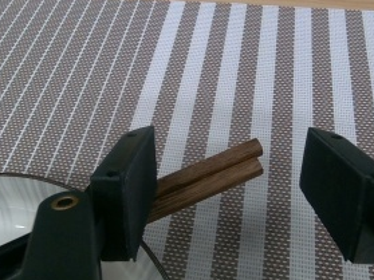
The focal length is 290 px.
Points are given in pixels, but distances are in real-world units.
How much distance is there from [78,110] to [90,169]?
1.59 inches

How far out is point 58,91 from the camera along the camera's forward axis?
18.4cm

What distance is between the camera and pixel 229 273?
12.8cm

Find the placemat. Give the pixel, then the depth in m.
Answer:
(239,62), 0.182 m

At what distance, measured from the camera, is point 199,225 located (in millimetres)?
139

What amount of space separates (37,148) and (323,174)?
0.15m

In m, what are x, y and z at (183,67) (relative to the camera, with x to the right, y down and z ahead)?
(-0.002, -0.046, 0.184)

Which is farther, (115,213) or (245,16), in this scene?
(245,16)

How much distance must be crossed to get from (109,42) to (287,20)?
4.83 inches

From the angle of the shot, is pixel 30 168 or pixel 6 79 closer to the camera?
pixel 30 168

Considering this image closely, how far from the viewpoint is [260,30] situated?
0.19 meters

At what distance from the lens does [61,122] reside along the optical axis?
17.3 cm

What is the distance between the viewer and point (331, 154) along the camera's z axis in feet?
0.27

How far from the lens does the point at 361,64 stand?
0.17 meters

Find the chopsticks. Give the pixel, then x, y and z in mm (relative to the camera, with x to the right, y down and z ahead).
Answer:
(212, 177), at (9, 12, 97)

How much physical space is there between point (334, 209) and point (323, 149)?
0.02m

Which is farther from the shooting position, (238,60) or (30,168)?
(238,60)

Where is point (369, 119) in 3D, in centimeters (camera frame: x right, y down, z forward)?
(10.0, -1.1, 15.5)

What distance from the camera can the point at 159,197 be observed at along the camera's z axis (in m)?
0.10
